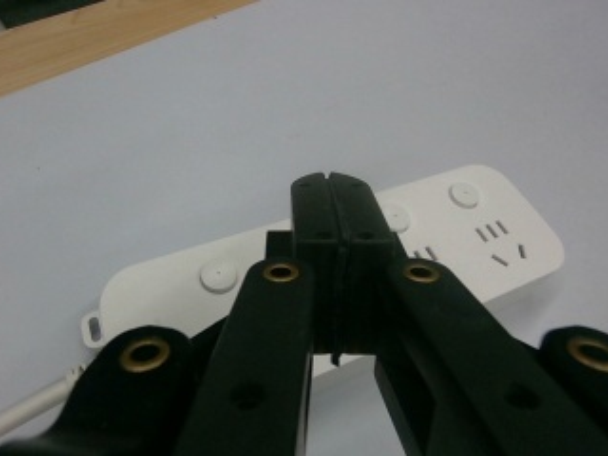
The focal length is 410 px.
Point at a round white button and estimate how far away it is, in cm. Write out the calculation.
Pixel: (219, 270)
Opposite edges: (218, 261), (218, 293)
Size in the image = 293 - 261 = 32 px
Actual size ≈ 1.3 cm
Depth = focal length * actual size / size in the image = 410 * 1.3 / 32 = 16.7 cm
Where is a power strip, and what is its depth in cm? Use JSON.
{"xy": [468, 223], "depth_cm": 19.8}
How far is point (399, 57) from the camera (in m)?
0.326
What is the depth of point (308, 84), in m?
0.295
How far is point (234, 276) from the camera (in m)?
0.167
